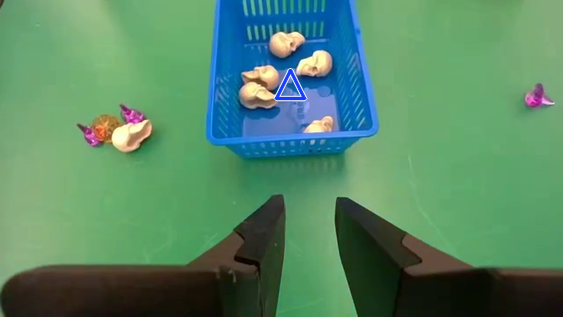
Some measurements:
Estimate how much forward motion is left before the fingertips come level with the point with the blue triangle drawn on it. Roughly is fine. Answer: Still 182 millimetres.
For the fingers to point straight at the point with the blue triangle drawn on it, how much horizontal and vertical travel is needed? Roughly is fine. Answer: Roughly 3 millimetres to the left and 28 millimetres up.
